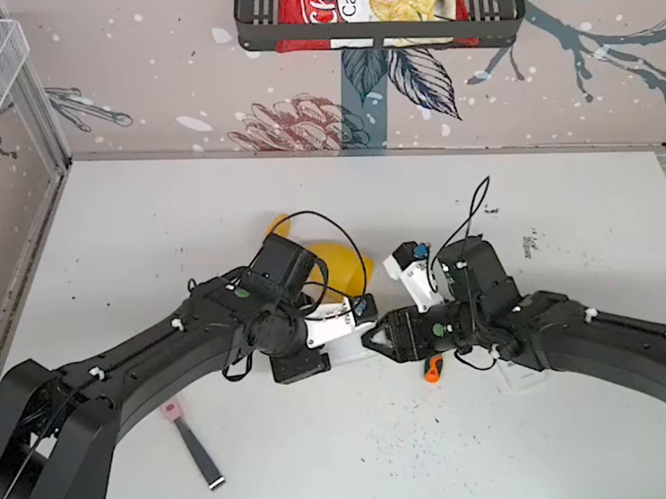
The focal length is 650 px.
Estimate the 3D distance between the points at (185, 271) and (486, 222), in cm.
51.9
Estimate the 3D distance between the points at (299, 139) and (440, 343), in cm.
58.7
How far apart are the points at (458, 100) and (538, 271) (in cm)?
34.9
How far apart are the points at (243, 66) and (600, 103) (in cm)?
65.7
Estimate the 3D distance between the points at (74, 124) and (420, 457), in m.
0.855
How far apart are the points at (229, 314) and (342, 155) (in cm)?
67.8
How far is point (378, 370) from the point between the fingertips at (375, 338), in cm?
7.9
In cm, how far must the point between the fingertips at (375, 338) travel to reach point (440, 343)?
12.4
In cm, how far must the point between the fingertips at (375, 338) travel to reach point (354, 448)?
15.0
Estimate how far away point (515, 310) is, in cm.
70.6
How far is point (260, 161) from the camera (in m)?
1.251
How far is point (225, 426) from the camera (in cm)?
89.9
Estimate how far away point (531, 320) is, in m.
0.672
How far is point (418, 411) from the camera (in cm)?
91.2
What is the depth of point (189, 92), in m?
1.173
